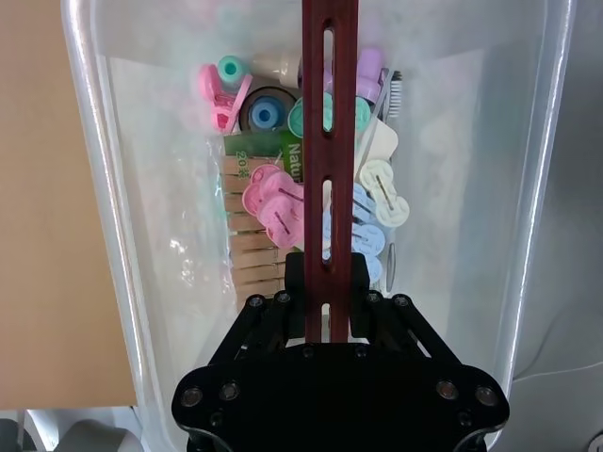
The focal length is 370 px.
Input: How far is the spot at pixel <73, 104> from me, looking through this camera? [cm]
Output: 33.9 centimeters
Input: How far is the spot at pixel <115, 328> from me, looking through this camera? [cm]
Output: 44.3 centimeters
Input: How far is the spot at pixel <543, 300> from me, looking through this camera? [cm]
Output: 99.9 centimeters
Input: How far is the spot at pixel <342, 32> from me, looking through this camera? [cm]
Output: 13.4 centimeters
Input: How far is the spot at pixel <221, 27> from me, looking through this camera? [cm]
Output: 27.8 centimeters
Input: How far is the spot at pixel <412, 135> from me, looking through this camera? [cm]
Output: 31.1 centimeters
